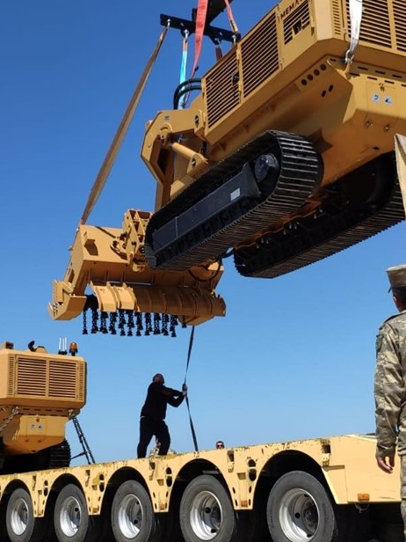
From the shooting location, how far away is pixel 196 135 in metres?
8.72

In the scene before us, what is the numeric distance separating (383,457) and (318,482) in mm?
2574

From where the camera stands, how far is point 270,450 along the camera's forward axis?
669 centimetres

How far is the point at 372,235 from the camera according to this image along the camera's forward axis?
839cm

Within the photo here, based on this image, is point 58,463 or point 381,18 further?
point 58,463

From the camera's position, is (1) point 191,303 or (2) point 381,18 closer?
(2) point 381,18

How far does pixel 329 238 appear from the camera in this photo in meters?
8.51

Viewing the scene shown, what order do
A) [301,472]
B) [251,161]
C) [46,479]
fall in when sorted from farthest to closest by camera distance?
[46,479] > [251,161] > [301,472]

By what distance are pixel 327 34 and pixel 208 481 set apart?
4200mm

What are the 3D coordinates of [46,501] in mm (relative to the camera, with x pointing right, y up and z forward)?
(-1976, -2906, 9609)

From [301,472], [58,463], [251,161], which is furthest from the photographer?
[58,463]

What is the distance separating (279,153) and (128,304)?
151 inches

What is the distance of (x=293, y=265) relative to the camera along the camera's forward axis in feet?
30.1

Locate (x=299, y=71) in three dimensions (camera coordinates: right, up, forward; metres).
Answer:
(0.85, 1.76, 6.96)

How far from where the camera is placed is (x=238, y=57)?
26.0 feet

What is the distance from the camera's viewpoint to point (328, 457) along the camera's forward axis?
20.1ft

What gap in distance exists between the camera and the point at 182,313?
10.6 meters

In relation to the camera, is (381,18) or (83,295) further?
(83,295)

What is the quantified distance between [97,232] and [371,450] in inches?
219

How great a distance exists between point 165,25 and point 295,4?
127 inches

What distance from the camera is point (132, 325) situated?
10.5 meters

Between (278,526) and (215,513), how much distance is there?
3.40ft

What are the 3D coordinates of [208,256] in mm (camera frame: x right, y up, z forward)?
(64, 166, 9049)
